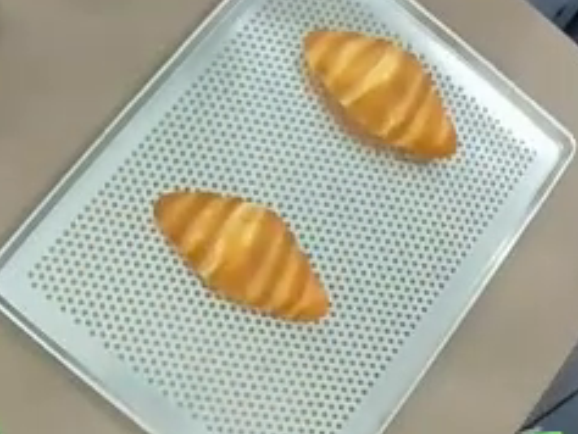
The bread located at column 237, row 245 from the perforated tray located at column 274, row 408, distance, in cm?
13.1cm
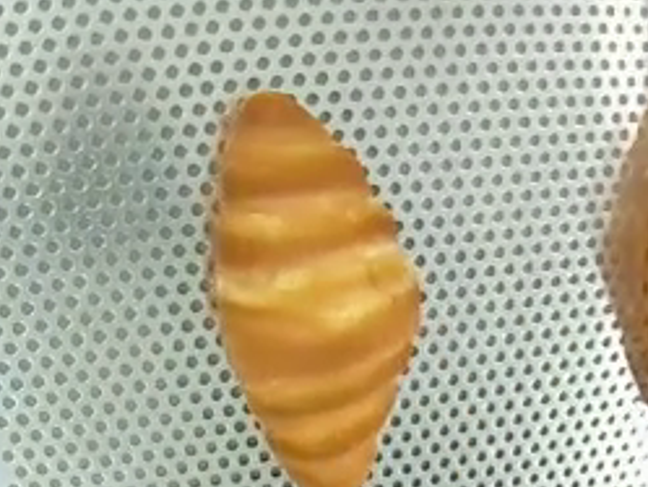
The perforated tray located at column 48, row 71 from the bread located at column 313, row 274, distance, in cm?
11.4cm
